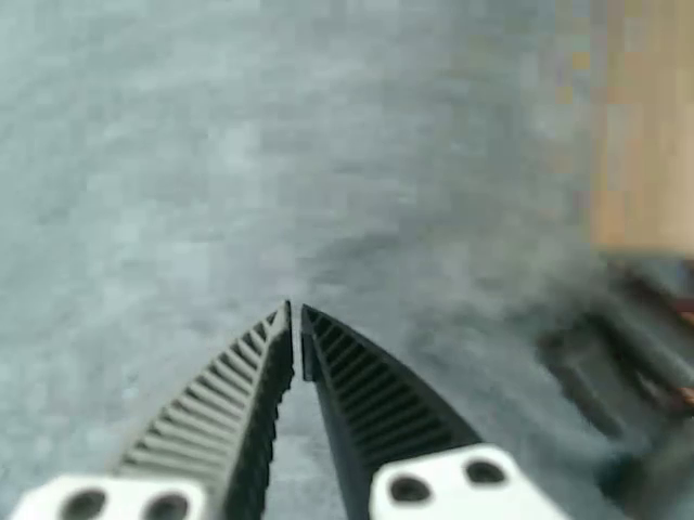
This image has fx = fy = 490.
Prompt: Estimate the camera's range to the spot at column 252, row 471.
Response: approx. 8.6 cm

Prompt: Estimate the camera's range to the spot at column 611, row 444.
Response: approx. 14.6 cm

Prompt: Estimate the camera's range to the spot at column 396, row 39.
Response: approx. 15.0 cm

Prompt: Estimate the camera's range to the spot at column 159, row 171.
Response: approx. 15.1 cm

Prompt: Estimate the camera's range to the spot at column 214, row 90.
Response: approx. 15.1 cm

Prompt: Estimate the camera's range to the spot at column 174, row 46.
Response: approx. 15.1 cm

